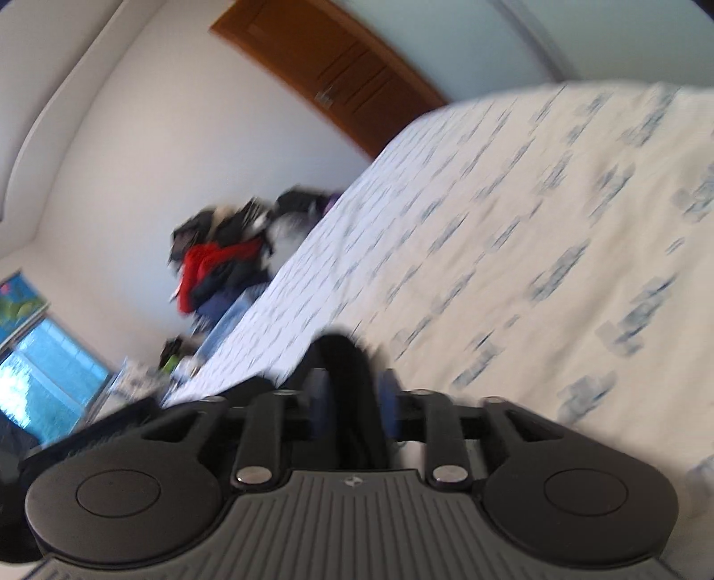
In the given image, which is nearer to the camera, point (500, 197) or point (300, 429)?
point (300, 429)

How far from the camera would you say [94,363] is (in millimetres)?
2274

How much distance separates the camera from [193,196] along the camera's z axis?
2274 millimetres

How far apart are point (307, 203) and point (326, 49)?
1211 millimetres

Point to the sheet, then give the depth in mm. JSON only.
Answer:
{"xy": [536, 223], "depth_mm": 195}

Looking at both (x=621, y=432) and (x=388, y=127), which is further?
(x=388, y=127)

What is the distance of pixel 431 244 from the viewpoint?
298 mm

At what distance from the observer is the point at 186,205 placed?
7.539 ft

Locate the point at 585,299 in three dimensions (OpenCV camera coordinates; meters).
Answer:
(0.115, 0.000, 0.136)

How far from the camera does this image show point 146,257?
7.939ft

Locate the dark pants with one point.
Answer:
(348,379)

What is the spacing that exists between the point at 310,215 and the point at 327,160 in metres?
0.515

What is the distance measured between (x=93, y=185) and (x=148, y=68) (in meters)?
1.102

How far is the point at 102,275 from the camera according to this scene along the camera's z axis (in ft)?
7.946

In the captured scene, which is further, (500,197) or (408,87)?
(408,87)

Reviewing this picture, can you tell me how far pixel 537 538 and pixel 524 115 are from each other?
0.381 metres

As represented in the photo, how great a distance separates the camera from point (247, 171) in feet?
7.406

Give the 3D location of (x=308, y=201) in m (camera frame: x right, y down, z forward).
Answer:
(-0.311, -0.656, 2.156)

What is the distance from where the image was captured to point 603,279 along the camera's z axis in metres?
0.131

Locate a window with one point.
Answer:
(40, 370)
